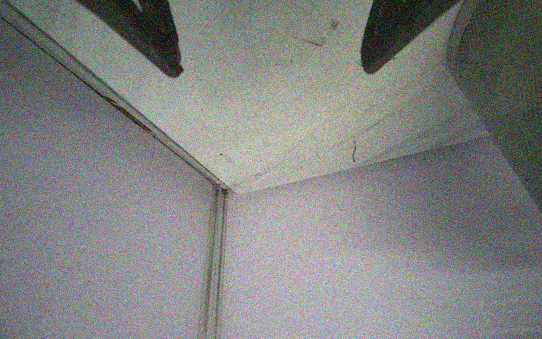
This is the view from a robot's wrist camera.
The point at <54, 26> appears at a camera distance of 17.4 cm.
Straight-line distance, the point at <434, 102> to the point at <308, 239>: 29.8 cm.
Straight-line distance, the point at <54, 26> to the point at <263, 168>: 30.1 cm.
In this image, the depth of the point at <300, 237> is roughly 40.2 cm.
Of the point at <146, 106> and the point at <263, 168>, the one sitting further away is the point at <263, 168>.
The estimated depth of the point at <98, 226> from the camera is 24.8 cm.
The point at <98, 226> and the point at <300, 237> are 33.0 cm apart.
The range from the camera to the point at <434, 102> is 27.2 cm.
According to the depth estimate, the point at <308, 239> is 39.4 cm from the camera.
